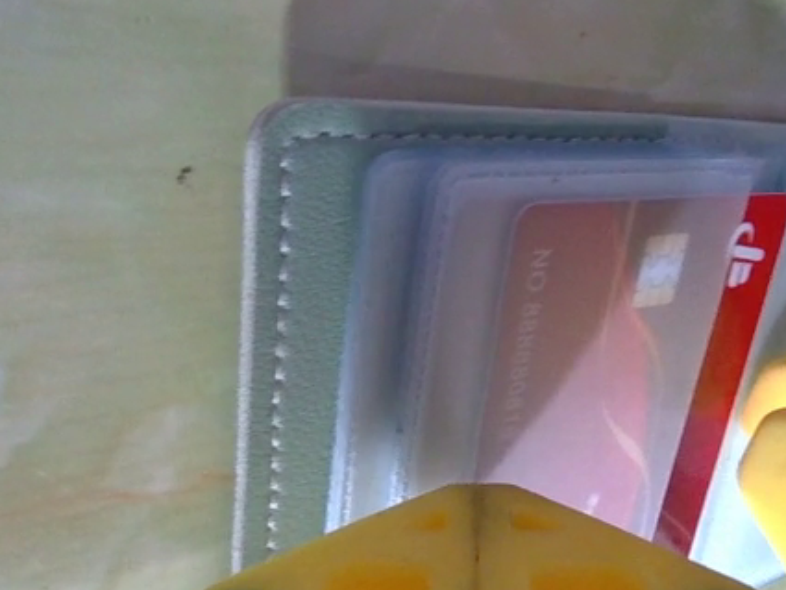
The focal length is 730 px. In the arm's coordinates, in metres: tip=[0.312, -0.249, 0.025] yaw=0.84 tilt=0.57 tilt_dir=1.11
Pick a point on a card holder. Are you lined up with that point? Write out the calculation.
Card holder: at (331, 441)
Where the gripper would land: (459, 458)
Error right in the image: about -0.015 m
Error up in the image: about 0.004 m
Image right, in the arm's axes = (cos(yaw), sin(yaw)) = (cos(0.84), sin(0.84)) = (0.667, 0.745)
Image up, in the arm's axes = (-sin(yaw), cos(yaw)) = (-0.745, 0.667)
Move = error right * image right + error up * image up = -0.015 * (0.667, 0.745) + 0.004 * (-0.745, 0.667) = (-0.013, -0.009) m
Goal = tip + move = (0.312, -0.249) + (-0.013, -0.009) = (0.299, -0.258) m
Distance to move = sqrt((-0.013)^2 + (-0.009)^2) = 0.016 m
Lined up (within 0.02 m)? 0.016 < 0.02, so yes
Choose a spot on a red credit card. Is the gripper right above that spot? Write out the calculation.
Red credit card: at (755, 246)
Where the gripper would land: (459, 458)
Error right in the image: about 0.054 m
Error up in the image: about 0.020 m
Image right, in the arm's axes = (cos(yaw), sin(yaw)) = (cos(0.84), sin(0.84)) = (0.667, 0.745)
Image up, in the arm's axes = (-sin(yaw), cos(yaw)) = (-0.745, 0.667)
Move = error right * image right + error up * image up = 0.054 * (0.667, 0.745) + 0.020 * (-0.745, 0.667) = (0.021, 0.054) m
Goal = tip + move = (0.312, -0.249) + (0.021, 0.054) = (0.333, -0.195) m
Distance to move = sqrt(0.021^2 + 0.054^2) = 0.058 m
Lined up (within 0.02 m)? 0.058 >= 0.02, so no
